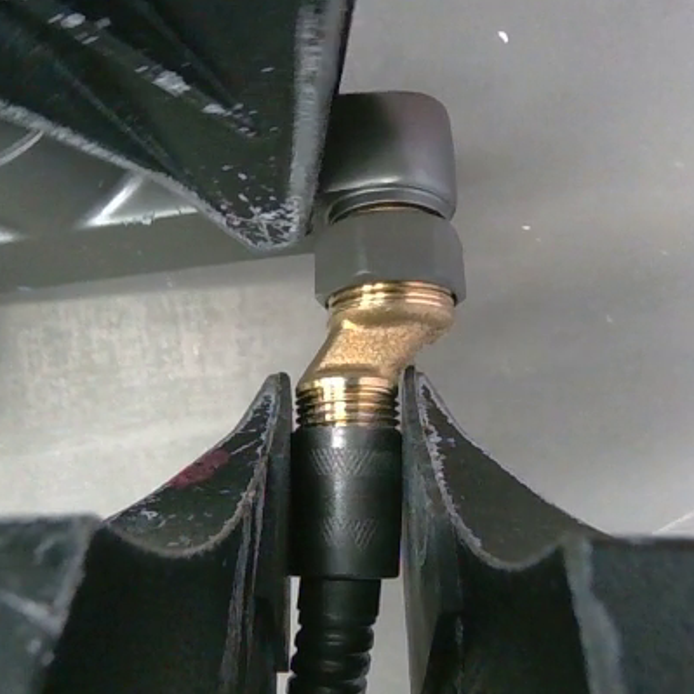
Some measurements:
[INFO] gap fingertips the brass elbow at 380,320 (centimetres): 2.6
